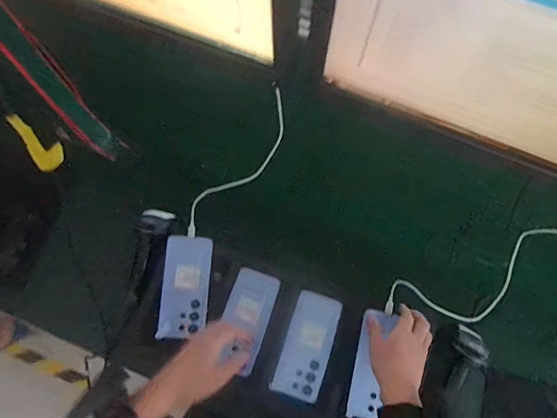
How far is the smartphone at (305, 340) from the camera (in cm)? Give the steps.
Edge pixels: (324, 295), (291, 397)
Physical size across the view ≈ 18.0 cm
Size in pixels = √((324 − 291)² + (397 − 295)²) = 107 px
Focal length ≈ 400 px
Depth = focal length × physical size / size in pixels = 400 × 18.0 / 107 = 67.3 cm
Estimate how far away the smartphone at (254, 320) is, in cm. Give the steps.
Edge pixels: (272, 276), (239, 375)
Physical size across the view ≈ 17.7 cm
Size in pixels = √((272 − 239)² + (375 − 276)²) = 104 px
Depth = focal length × physical size / size in pixels = 400 × 17.7 / 104 = 68.1 cm
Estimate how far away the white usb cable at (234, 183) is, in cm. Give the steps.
Edge pixels: (282, 104), (187, 236)
Physical size across the view ≈ 25.6 cm
Size in pixels = √((282 − 187)² + (236 − 104)²) = 163 px
Depth = focal length × physical size / size in pixels = 400 × 25.6 / 163 = 62.8 cm
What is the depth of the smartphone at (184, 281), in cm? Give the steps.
Edge pixels: (191, 236), (179, 338)
Physical size across the view ≈ 17.6 cm
Size in pixels = √((191 − 179)² + (338 − 236)²) = 103 px
Depth = focal length × physical size / size in pixels = 400 × 17.6 / 103 = 68.3 cm
